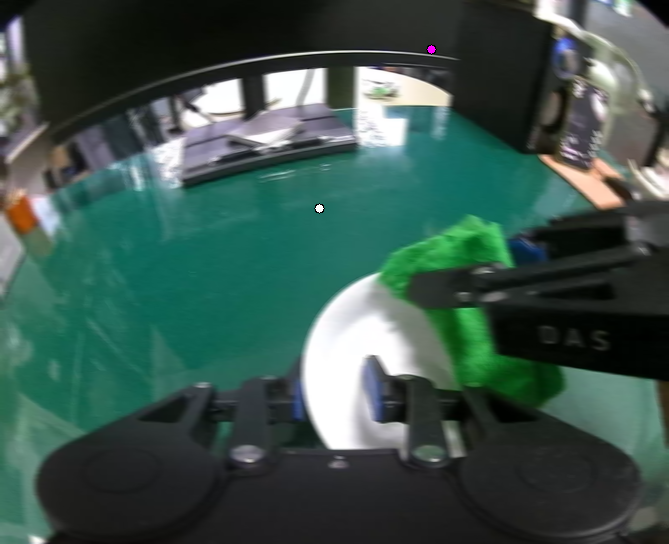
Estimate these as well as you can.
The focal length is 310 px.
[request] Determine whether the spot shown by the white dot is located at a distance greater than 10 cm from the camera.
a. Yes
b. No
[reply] a
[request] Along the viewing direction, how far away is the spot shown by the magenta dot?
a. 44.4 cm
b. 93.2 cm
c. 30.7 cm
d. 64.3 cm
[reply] c
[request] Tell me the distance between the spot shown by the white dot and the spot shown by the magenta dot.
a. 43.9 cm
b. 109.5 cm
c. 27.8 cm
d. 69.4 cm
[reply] c
